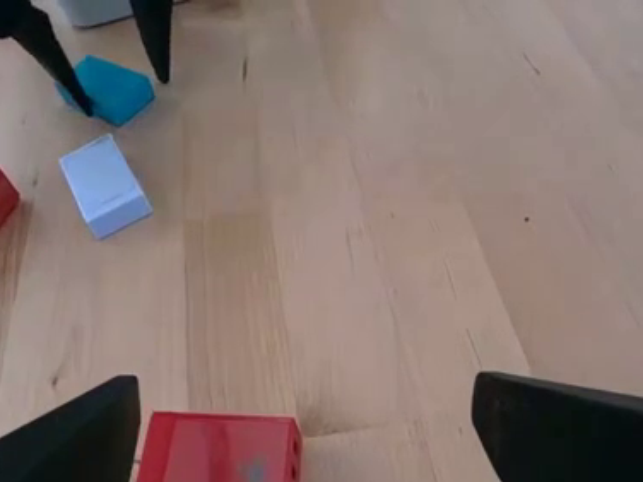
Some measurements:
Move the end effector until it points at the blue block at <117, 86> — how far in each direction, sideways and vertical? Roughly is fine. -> 105 millimetres left, then 63 millimetres up
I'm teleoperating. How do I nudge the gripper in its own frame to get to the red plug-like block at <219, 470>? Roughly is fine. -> 26 millimetres left, then 66 millimetres down, then 65 millimetres forward
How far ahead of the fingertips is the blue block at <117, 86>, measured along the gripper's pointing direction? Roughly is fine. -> 289 millimetres
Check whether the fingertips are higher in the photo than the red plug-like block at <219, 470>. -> yes
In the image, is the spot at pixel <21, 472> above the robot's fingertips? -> no
